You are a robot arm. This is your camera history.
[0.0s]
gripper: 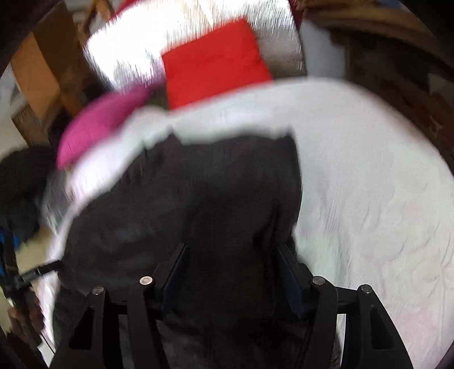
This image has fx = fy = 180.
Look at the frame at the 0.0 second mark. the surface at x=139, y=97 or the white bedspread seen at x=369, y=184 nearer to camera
It looks like the white bedspread seen at x=369, y=184 is nearer.
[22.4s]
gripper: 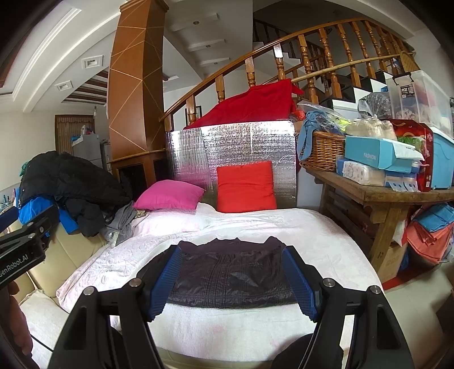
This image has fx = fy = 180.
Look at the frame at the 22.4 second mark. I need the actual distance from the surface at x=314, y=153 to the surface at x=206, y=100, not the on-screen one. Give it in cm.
426.5cm or so.
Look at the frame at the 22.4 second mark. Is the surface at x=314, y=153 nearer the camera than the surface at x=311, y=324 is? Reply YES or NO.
NO
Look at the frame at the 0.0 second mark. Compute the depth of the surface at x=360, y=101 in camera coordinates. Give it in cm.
Around 27.2cm.
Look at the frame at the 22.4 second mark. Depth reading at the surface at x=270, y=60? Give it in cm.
Looks like 304.7cm.
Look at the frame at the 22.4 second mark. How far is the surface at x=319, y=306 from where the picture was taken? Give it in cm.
Somewhere near 6.3cm.
